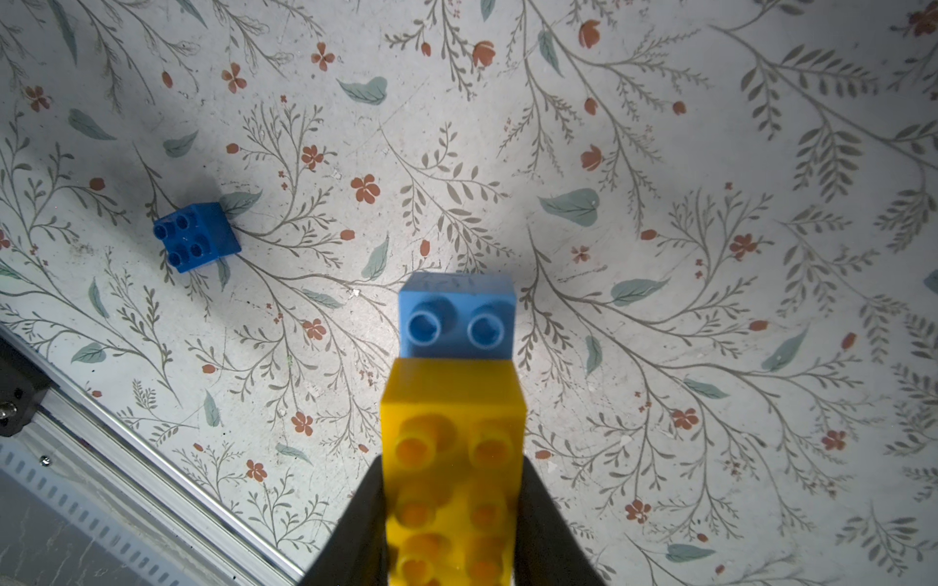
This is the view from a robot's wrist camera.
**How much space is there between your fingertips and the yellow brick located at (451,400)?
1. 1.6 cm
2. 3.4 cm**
2. 3.4 cm

